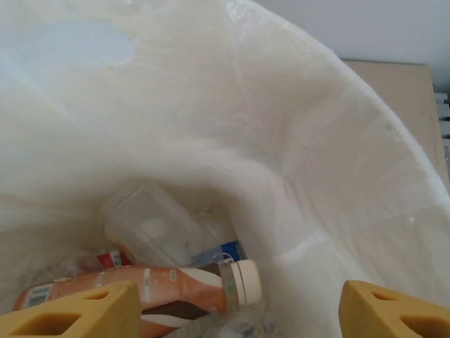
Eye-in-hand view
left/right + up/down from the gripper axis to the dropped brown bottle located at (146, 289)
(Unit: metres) left 0.051 m, down 0.054 m
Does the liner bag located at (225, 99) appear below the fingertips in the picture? no
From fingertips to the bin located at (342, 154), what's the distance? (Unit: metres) 0.069 m
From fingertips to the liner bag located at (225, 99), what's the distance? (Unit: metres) 0.107 m
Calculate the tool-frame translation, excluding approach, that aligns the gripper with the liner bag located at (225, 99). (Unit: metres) left 0.009 m, up 0.038 m
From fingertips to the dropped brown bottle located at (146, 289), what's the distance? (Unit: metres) 0.091 m
